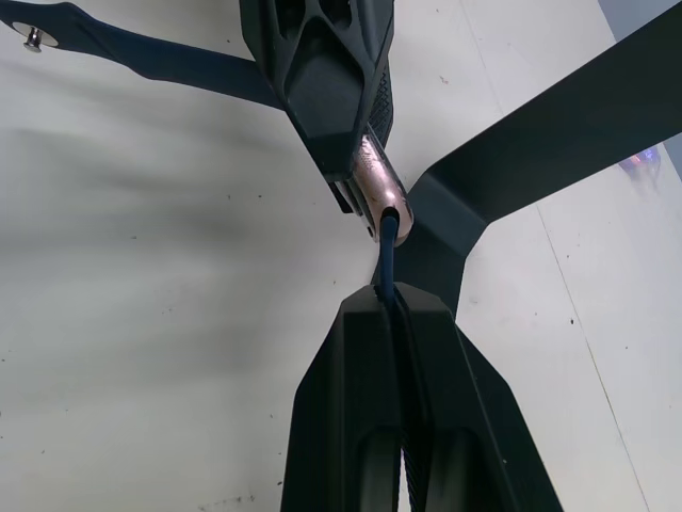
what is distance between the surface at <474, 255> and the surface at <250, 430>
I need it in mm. 162 millimeters.
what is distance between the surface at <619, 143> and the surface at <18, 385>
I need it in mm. 222 millimeters.
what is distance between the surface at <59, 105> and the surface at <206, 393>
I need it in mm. 110 millimeters.
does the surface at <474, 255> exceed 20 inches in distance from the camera No.
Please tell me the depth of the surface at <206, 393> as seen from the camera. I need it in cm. 13.7 centimeters.
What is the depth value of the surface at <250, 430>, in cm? 14.2 centimeters.
